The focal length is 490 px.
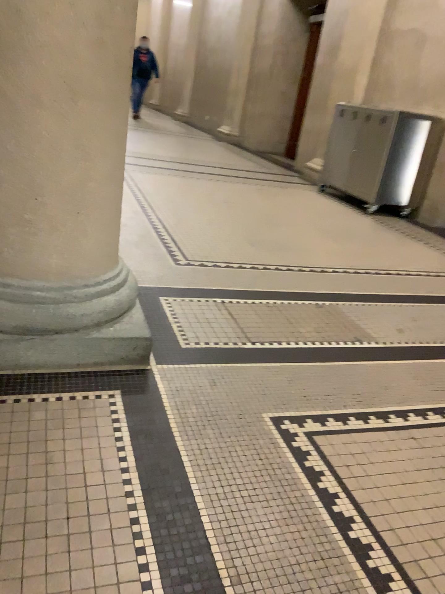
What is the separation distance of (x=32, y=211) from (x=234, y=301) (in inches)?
44.4

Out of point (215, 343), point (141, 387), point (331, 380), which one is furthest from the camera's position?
point (215, 343)

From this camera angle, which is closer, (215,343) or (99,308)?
(99,308)

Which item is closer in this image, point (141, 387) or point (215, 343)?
point (141, 387)

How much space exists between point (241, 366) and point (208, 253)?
133 cm

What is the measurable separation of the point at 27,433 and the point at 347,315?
5.31ft

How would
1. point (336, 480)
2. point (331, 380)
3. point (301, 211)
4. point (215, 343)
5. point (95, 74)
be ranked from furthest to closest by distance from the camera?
point (301, 211), point (215, 343), point (331, 380), point (95, 74), point (336, 480)

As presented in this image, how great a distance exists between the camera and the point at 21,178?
1.46 m

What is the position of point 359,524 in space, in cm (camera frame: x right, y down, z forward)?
(34, 57, 121)

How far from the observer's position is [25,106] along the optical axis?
4.55 ft

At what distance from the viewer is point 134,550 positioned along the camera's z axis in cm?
104

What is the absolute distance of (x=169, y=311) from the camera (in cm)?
217

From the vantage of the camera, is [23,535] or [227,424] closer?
[23,535]

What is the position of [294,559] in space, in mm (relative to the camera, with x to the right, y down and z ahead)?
(160, 592, 1088)

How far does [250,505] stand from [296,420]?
41 centimetres

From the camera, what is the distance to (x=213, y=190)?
4.86m

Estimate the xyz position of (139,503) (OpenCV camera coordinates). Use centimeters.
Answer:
(-19, 49, 115)

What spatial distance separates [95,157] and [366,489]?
125 cm

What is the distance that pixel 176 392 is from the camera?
1.59 metres

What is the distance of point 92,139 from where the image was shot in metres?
1.51

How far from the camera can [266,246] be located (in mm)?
3393

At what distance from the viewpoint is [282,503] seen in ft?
4.03

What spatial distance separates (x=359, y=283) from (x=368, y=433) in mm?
1507
